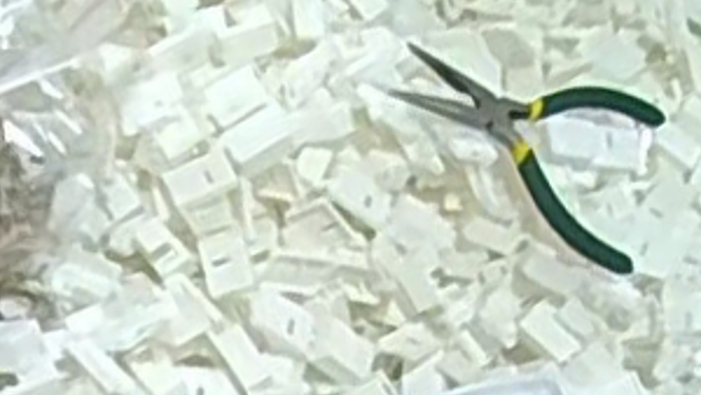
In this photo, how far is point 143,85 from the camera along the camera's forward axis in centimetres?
56.5

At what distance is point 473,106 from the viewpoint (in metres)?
0.569

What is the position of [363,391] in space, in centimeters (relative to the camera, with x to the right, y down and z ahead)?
(0.5, 7.9, 54.4)

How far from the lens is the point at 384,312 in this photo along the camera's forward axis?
22.07 inches

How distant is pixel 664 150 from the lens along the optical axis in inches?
24.17

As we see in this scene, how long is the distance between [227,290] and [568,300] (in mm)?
142

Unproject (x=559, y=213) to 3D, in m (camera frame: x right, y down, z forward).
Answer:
(0.088, 0.007, 0.557)

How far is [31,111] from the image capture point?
0.551m

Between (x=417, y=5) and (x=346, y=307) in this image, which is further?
(x=417, y=5)

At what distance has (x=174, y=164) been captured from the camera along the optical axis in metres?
0.552

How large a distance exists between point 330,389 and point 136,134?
0.424 ft

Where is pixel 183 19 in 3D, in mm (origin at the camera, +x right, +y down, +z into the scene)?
(-70, -75, 587)

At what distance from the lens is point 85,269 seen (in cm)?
54.7

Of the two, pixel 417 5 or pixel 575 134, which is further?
pixel 417 5

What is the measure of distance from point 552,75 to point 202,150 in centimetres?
17.3

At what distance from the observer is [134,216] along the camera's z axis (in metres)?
0.564

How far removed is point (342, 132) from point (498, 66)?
4.28 inches

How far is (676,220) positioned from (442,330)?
0.131 metres

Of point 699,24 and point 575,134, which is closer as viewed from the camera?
point 575,134

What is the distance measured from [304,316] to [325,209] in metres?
0.044

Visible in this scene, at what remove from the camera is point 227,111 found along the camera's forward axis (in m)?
0.561
